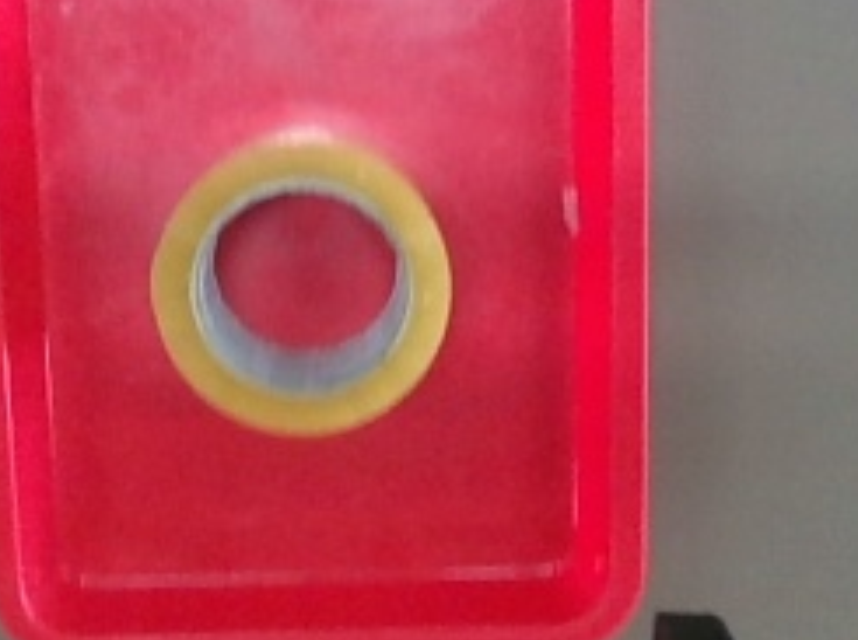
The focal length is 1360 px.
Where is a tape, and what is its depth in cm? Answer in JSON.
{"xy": [281, 389], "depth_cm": 51.8}
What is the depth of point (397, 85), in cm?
54.7
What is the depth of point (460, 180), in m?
0.552
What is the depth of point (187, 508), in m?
0.569
